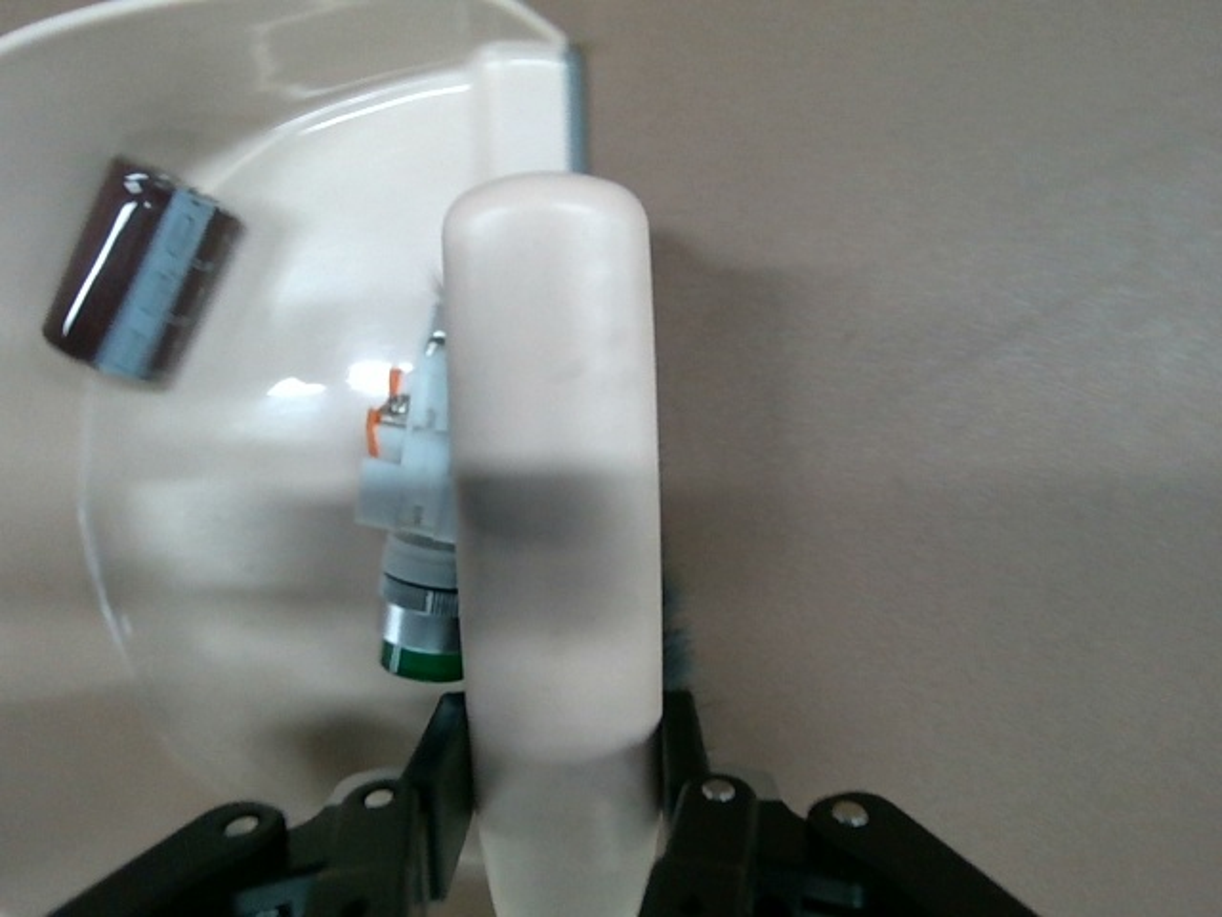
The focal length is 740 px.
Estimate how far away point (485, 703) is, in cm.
14.1
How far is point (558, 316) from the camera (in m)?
0.131
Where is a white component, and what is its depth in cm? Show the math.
Position in the image: (548, 304)
Endpoints: (460, 550), (660, 542)
Size in the image = sqrt((660 - 460)**2 + (550 - 542)**2) = 200 px
True size ~ 3.8 cm
Depth = focal length * true size / size in the image = 740 * 3.8 / 200 = 14.1 cm
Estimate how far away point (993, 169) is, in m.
0.167
